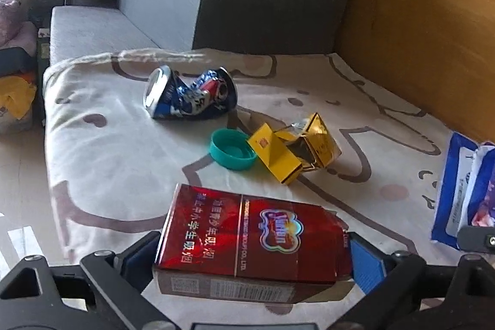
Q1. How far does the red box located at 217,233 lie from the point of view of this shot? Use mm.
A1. 122 mm

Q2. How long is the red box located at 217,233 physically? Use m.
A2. 0.075 m

